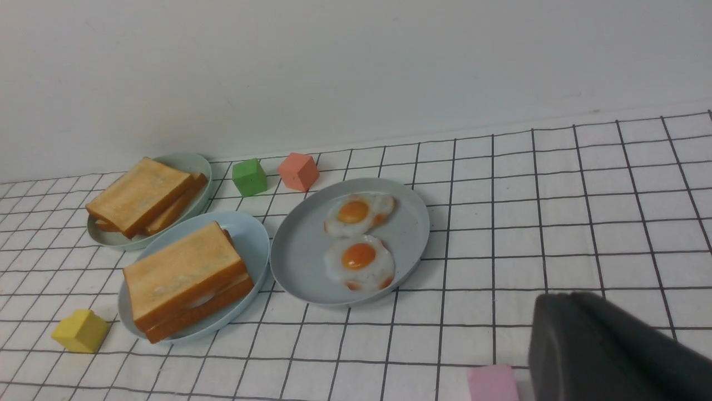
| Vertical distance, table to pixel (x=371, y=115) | 41 mm |
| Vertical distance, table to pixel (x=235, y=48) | 165 mm |
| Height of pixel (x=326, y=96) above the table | 79 mm |
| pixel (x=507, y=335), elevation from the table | 0 mm |
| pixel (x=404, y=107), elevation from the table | 47 mm |
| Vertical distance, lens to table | 418 mm |
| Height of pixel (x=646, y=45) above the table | 85 mm |
